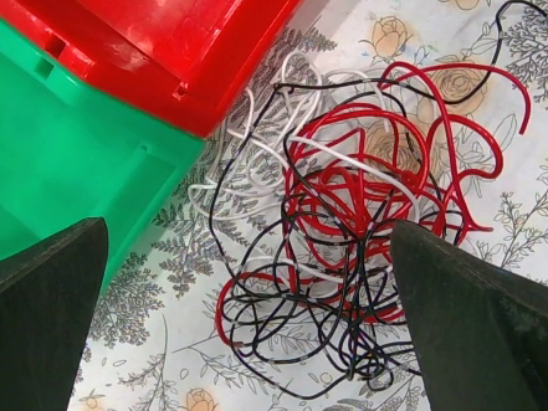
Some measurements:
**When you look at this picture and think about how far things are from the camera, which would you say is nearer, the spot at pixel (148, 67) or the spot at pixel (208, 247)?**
The spot at pixel (148, 67)

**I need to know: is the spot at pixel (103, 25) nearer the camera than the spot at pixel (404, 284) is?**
No

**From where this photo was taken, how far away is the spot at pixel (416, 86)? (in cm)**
Roughly 23.0 cm

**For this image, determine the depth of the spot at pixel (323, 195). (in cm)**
Roughly 23.7 cm

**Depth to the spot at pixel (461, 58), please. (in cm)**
Roughly 22.5 cm

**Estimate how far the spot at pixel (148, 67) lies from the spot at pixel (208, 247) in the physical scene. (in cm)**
Roughly 9.9 cm

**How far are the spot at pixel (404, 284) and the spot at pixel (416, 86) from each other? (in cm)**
Roughly 12.3 cm

